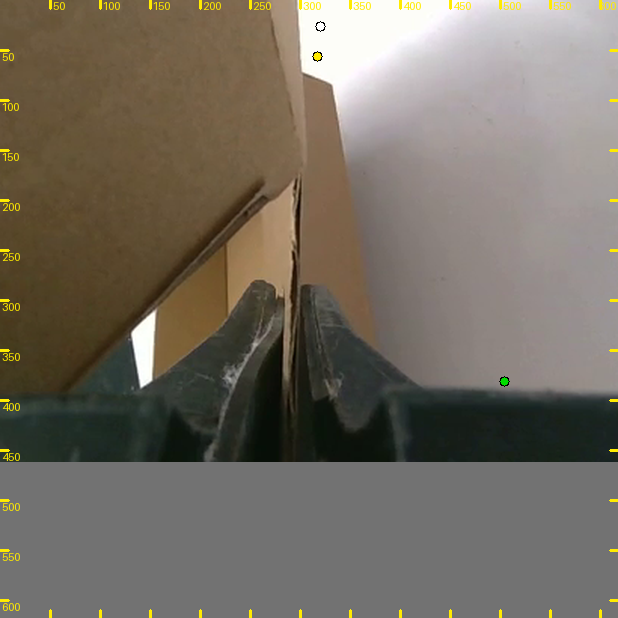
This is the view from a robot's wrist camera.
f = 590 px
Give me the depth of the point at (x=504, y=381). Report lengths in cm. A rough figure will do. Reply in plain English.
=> Roughly 29 cm.
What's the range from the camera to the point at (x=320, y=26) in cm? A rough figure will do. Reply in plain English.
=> I'd say 50 cm.
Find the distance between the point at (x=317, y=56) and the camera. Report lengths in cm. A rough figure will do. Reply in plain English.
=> Its depth is about 49 cm.
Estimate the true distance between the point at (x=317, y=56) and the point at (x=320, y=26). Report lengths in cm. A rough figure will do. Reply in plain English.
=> Best guess: 3 cm.
